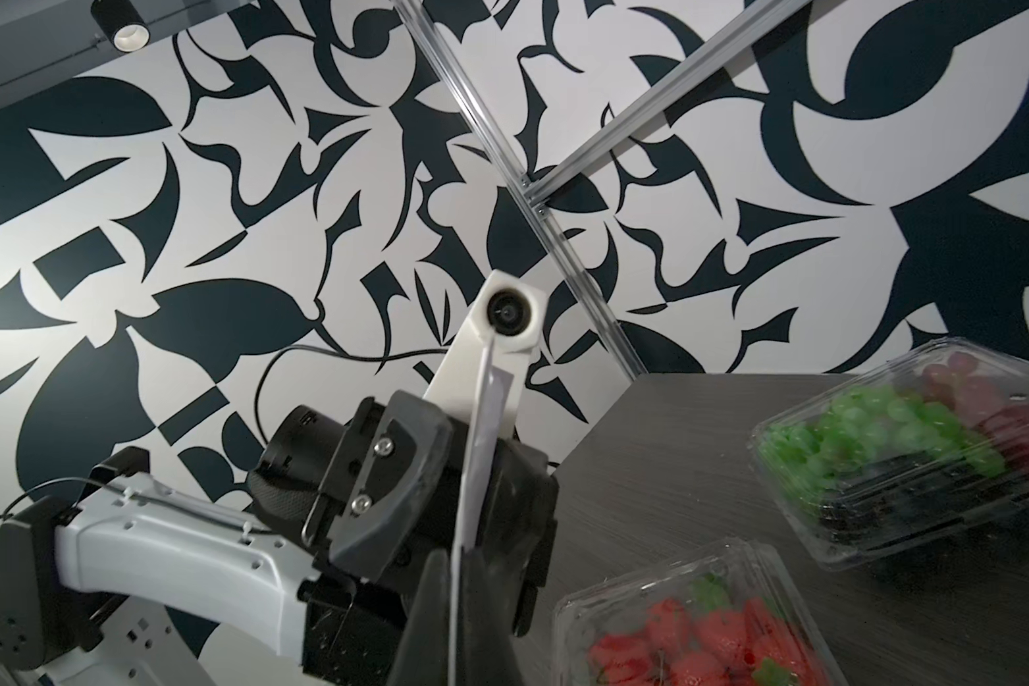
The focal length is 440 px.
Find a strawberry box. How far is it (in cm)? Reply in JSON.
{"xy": [695, 633], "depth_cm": 35.2}
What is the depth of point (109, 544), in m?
0.28
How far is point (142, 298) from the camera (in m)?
0.65
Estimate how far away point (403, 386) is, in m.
0.77
